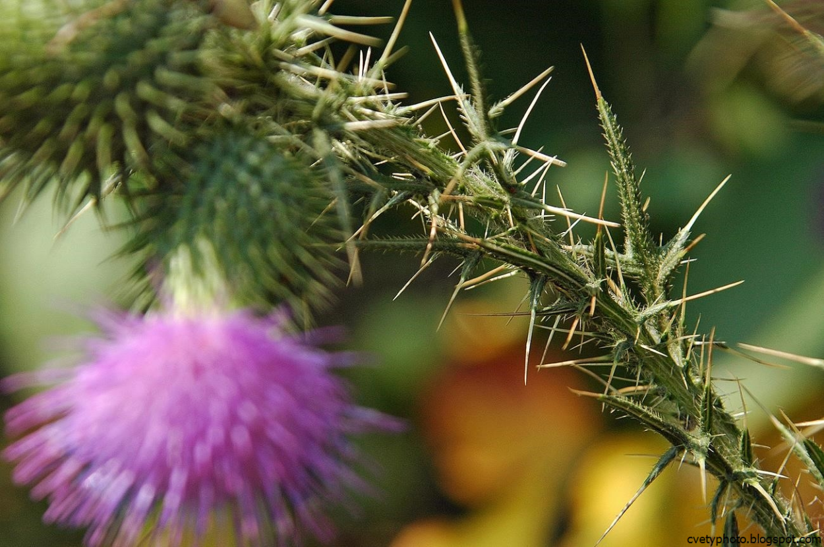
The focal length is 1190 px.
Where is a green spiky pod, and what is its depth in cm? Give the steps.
Pixel: (248, 220)
Edge pixels: (167, 175), (337, 279)
Size in the image = √((337 - 167)² + (279 - 175)²) = 199 px
Real size ≈ 2.3 cm
Depth = focal length · real size / size in the image = 1190 · 2.3 / 199 = 13.8 cm
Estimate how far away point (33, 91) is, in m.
0.14
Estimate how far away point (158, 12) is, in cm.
13.9
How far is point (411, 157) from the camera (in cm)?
14.0
